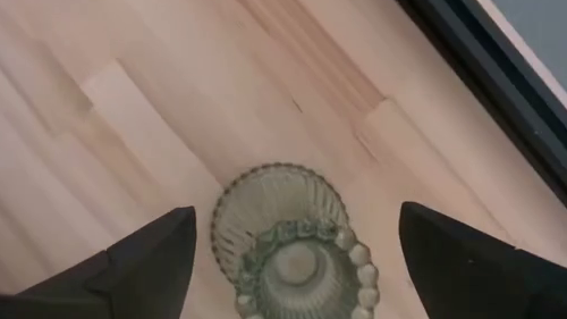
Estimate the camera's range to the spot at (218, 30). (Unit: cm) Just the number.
18.5
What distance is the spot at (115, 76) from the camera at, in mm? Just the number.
180
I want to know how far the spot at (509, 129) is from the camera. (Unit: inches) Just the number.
7.6
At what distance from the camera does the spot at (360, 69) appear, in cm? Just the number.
19.1
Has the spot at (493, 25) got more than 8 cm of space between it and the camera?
Yes
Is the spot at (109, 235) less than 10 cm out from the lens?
No
